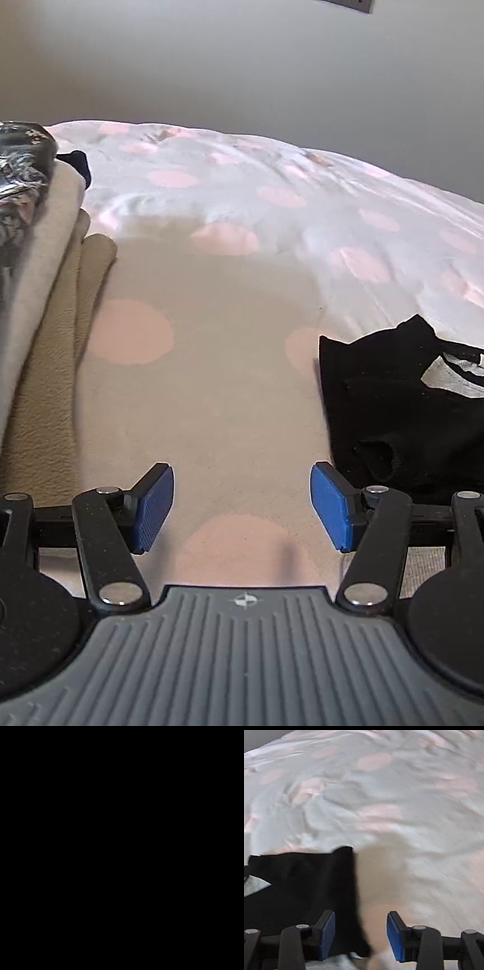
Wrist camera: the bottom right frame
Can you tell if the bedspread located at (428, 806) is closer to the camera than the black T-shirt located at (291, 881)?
No
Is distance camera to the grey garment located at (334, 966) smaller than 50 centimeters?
Yes
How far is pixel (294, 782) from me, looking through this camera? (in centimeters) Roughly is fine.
About 49 centimeters
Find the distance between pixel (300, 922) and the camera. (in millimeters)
About 249 millimeters
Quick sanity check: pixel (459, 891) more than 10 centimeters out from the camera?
Yes
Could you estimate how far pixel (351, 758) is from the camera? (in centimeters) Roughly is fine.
About 50 centimeters
